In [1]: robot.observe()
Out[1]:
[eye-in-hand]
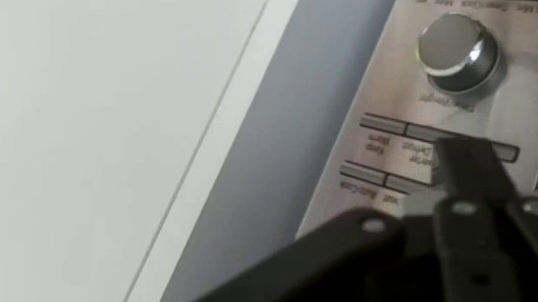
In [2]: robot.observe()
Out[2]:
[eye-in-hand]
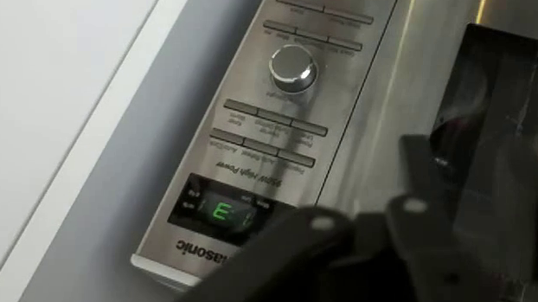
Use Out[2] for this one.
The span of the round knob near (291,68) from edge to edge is 0.029 meters.
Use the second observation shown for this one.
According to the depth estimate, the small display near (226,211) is 0.366 meters from the camera.
